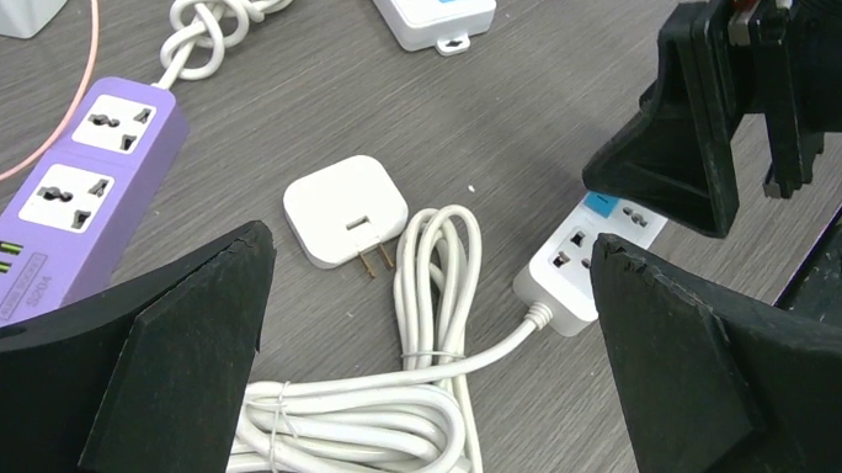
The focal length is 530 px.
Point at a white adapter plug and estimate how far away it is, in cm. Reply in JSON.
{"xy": [346, 211], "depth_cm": 31.3}
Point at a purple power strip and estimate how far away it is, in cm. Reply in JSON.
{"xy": [46, 258], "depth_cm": 25.7}
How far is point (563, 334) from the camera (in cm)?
31.5
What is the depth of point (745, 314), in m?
0.087
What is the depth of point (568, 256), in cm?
30.8
